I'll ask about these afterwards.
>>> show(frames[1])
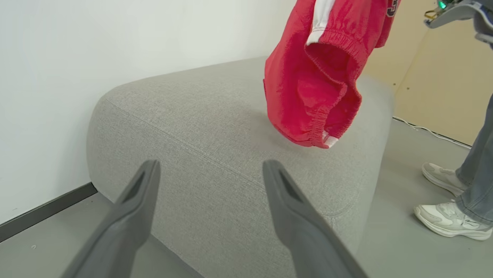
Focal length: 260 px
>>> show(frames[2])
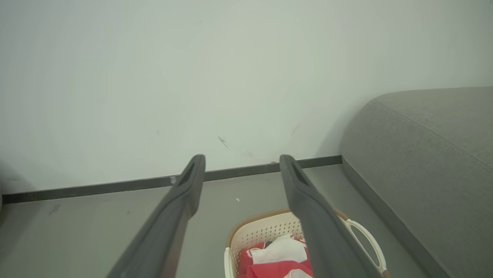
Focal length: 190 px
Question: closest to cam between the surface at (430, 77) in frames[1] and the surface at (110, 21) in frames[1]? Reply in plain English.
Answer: Measured from the camera, the closer of the surface at (430, 77) in frames[1] and the surface at (110, 21) in frames[1] is the surface at (110, 21) in frames[1].

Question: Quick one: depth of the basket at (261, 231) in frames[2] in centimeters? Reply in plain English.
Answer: The distance from the camera to the basket at (261, 231) in frames[2] is 43.0 cm.

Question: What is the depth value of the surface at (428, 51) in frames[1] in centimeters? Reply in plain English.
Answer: The surface at (428, 51) in frames[1] has a depth from the camera of 161.9 cm.

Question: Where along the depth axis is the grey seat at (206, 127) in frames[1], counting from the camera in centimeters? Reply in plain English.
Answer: The grey seat at (206, 127) in frames[1] lies at roughly 41.9 cm from the camera.

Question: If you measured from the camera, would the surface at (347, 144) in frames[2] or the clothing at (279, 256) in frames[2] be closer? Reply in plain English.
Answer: Comparing the surface at (347, 144) in frames[2] and the clothing at (279, 256) in frames[2], the smaller distance from the camera belongs to the clothing at (279, 256) in frames[2].

